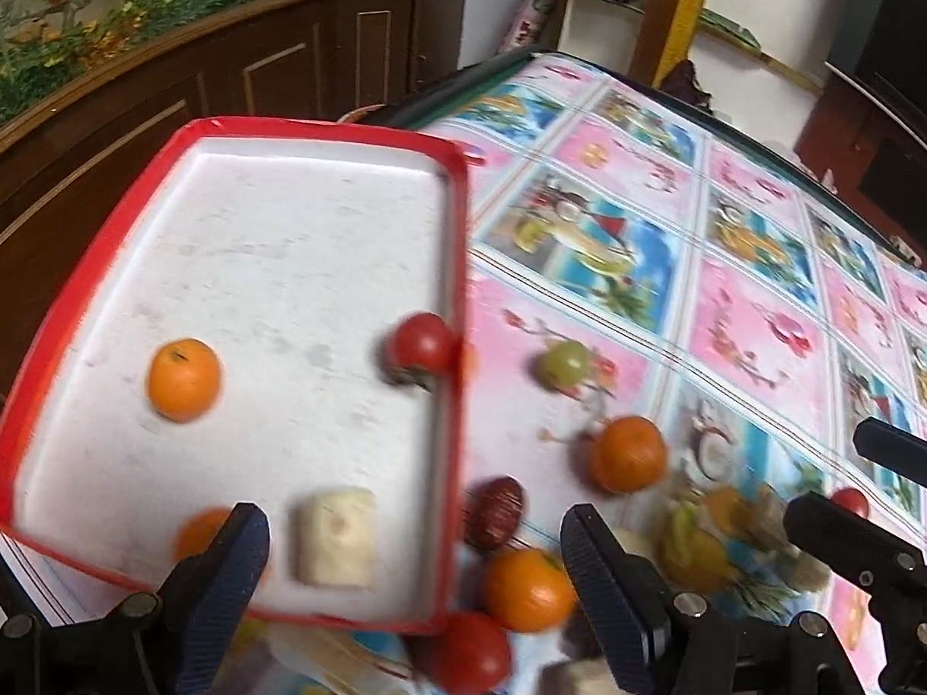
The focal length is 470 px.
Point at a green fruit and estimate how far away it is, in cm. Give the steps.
Location: (565, 365)
Edges: (551, 347), (579, 383)
Apparent size = √((579 - 551)² + (383 - 347)²) = 46 px
Real size ≈ 2.2 cm
Depth = focal length · real size / apparent size = 470 · 2.2 / 46 = 22.5 cm
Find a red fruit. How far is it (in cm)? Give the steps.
Location: (422, 348)
Edges: (385, 362), (453, 334)
Apparent size = √((453 - 385)² + (362 - 334)²) = 74 px
Real size ≈ 3.2 cm
Depth = focal length · real size / apparent size = 470 · 3.2 / 74 = 20.3 cm
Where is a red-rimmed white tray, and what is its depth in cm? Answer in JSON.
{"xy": [282, 245], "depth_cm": 25.1}
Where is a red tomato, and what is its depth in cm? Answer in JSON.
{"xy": [468, 661], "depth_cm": 13.5}
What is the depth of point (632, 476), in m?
0.18
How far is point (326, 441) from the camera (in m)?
0.20
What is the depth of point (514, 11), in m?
1.21
